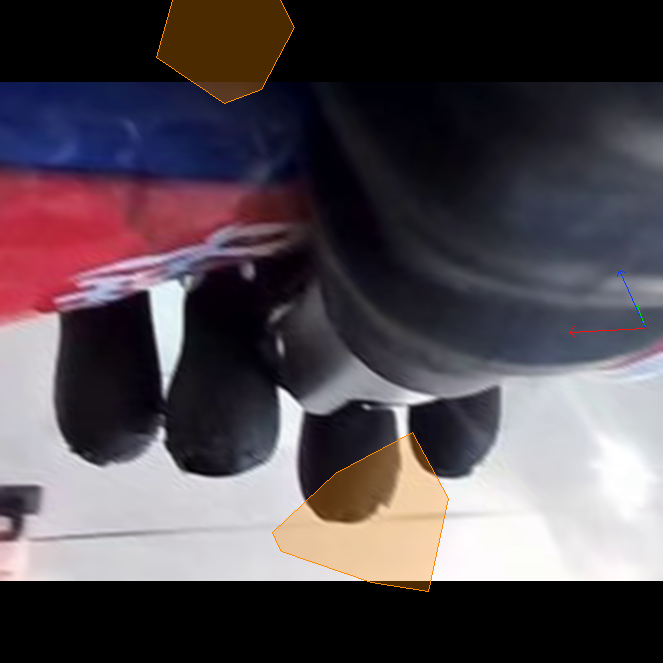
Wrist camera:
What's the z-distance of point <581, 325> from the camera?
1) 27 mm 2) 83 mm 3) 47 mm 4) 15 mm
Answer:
2
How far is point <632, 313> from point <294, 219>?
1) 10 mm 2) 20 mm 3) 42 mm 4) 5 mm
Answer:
3
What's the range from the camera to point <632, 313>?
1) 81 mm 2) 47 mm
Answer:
1
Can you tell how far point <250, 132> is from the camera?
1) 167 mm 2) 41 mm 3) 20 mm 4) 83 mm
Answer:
4
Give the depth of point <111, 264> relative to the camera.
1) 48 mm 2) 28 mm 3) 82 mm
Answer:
3
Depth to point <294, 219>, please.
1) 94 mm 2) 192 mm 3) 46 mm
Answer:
1
